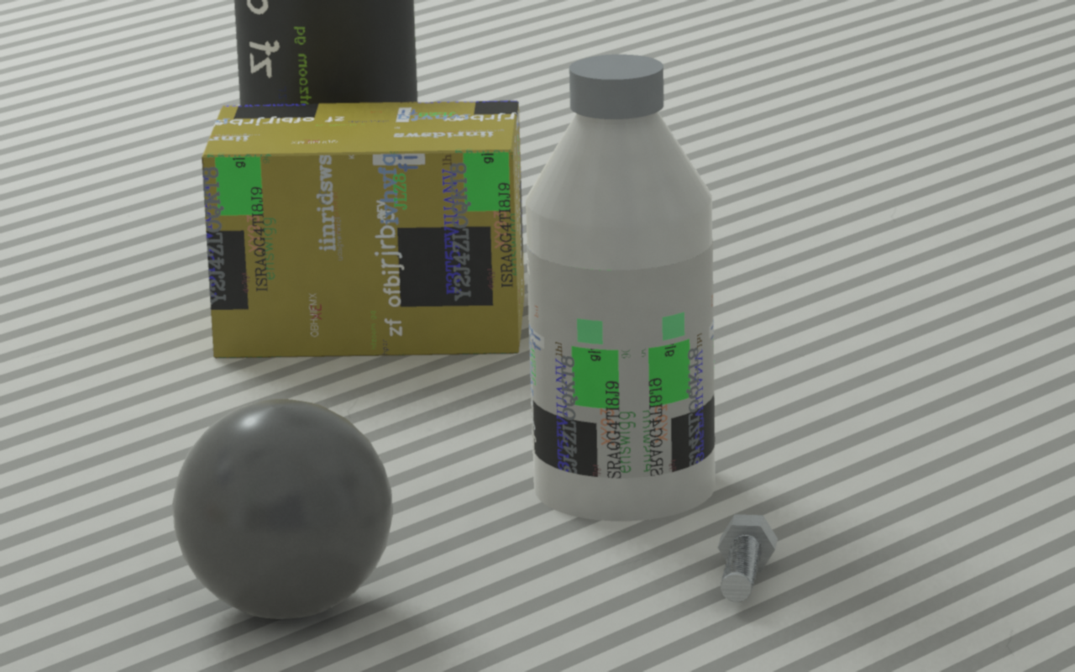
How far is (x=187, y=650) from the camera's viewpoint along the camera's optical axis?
108.6cm

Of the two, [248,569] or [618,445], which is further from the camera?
[618,445]

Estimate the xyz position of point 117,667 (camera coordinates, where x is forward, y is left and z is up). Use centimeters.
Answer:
(107.6, 12.5, -9.8)

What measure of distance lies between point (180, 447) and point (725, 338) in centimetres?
21.5

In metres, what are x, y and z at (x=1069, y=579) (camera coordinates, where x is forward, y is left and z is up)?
(1.119, -0.164, -0.075)

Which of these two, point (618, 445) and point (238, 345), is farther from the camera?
point (238, 345)

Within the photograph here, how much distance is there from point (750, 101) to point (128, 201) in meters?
0.295

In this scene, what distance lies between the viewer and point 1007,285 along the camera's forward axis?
4.532ft

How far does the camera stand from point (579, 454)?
116.8 centimetres

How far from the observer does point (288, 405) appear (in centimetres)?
109.1

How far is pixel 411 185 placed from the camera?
130.2cm

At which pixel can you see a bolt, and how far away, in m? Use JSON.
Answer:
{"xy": [745, 553], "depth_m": 1.113}

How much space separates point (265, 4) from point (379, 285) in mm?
131

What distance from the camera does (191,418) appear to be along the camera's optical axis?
1.270 m

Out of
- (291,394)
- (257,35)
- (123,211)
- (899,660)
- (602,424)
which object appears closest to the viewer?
(899,660)

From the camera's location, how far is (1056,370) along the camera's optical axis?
1.293 metres

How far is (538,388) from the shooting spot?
1.175 metres

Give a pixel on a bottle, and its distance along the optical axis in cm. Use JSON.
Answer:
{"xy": [621, 306], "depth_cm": 114.7}

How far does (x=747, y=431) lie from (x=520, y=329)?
0.126 meters
